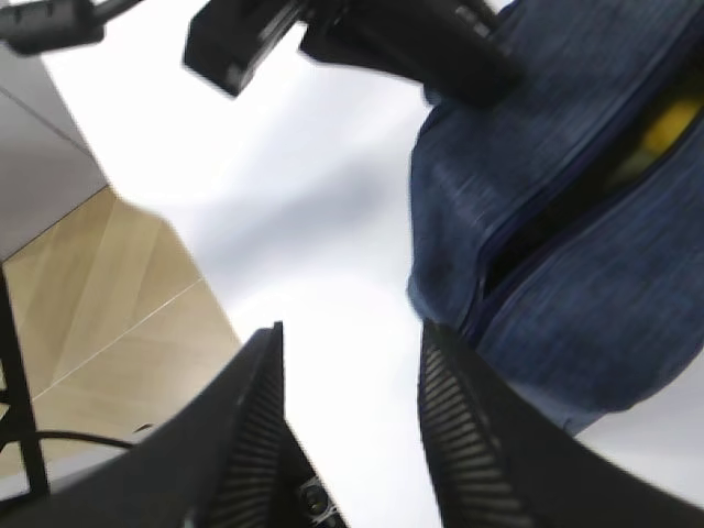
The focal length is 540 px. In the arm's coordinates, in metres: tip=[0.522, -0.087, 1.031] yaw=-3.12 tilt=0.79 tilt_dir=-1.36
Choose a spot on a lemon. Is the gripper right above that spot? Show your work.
Lemon: pixel (671, 125)
Spot straight below the gripper: (412, 406)
Gap right in the picture ~ 0.093 m
Gap up in the picture ~ 0.069 m
Picture right, in the arm's axes = (cos(yaw), sin(yaw)) = (cos(-3.12), sin(-3.12)) = (-1.000, -0.022)
Picture up, in the arm's axes = (-sin(yaw), cos(yaw)) = (0.022, -1.000)
Move = gap right * picture right + gap up * picture up = 0.093 * (-1.000, -0.022) + 0.069 * (0.022, -1.000) = (-0.091, -0.071) m
Goal = tip + move = (0.522, -0.087) + (-0.091, -0.071) = (0.431, -0.158) m
Distance to move = sqrt((-0.091)**2 + (-0.071)**2) = 0.115 m
Lined up (within 0.02 m)? 0.115 >= 0.02, so no
